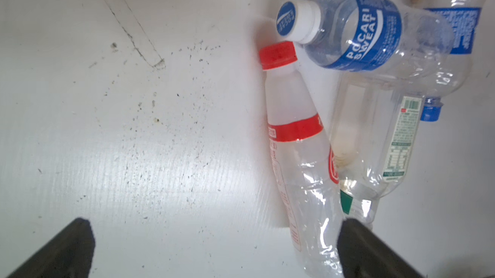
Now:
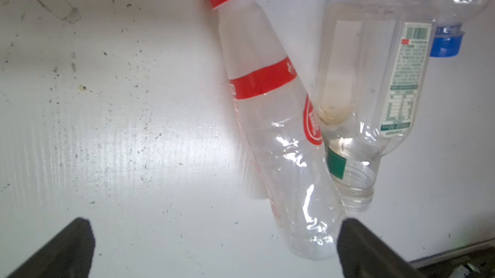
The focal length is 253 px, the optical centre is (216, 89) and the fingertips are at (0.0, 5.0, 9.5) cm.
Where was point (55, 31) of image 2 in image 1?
[146, 74]
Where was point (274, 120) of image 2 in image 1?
[307, 161]
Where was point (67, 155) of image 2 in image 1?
[134, 175]
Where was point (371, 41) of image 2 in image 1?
[377, 106]
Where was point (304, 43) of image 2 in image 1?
[322, 100]
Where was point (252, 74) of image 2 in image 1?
[292, 123]
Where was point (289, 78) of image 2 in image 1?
[319, 129]
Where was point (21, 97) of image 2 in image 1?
[110, 124]
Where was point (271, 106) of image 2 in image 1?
[305, 150]
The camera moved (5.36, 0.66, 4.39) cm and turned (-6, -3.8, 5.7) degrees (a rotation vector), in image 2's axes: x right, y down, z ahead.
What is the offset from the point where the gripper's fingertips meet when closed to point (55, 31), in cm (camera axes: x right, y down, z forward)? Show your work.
Same point in image 1: (146, 74)
Lens distortion: small
With the camera's turn undone = (146, 74) rotated by (6, 3.8, -5.7) degrees = (161, 54)
Disparity in x = 161 − 55 = 106 px
Pixels from centre = 161 − 216 = -55 px
Depth = (focal length × move right − pixels from centre × move ahead) ÷ disparity = (253 × 5.36 − (-55) × 4.39) ÷ 106 = (1356.08 − (-241.45)) ÷ 106 = 1597.53 ÷ 106 = 15.1 cm
Right of the camera ≈ -9.6 cm
Down from the camera ≈ -3.3 cm
Offset = (right, down, depth) − fingertips = (-9.6, -3.3, 15.1) − (0.0, 5.0, 9.5) = (-9.6, -8.3, 5.6) cm
Between the fingers? no
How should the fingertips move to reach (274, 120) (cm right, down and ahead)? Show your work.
Same point in image 1: (307, 161)
Lens distortion: small
With the camera's turn undone = (307, 161) rotated by (6, 3.8, -5.7) degrees = (330, 124)
Disparity in x = 330 − 274 = 56 px
Pixels from centre = 330 − 216 = 114 px
Depth = (focal length × move right − pixels from centre × move ahead) ÷ disparity = (253 × 5.36 − 114 × 4.39) ÷ 56 = (1356.08 − 500.46) ÷ 56 = 855.62 ÷ 56 = 15.3 cm
Right of the camera ≈ 3.6 cm
Down from the camera ≈ 1.7 cm
Offset = (right, down, depth) − fingertips = (3.6, 1.7, 15.3) − (0.0, 5.0, 9.5) = (3.6, -3.3, 5.8) cm
Between the fingers? no
